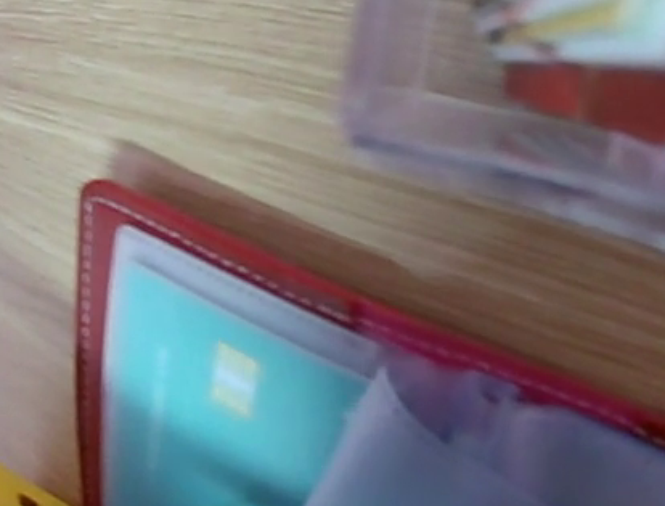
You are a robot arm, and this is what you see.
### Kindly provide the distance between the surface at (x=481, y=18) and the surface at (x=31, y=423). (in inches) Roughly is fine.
6 in

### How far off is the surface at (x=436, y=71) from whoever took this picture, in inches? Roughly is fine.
4 in, roughly.

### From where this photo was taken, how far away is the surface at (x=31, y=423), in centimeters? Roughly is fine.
Looks like 16 cm.

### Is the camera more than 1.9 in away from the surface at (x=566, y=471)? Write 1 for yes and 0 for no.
1

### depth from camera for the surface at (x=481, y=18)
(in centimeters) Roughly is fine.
The camera is 8 cm from the surface at (x=481, y=18).

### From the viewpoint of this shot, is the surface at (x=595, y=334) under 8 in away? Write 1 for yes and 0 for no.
1

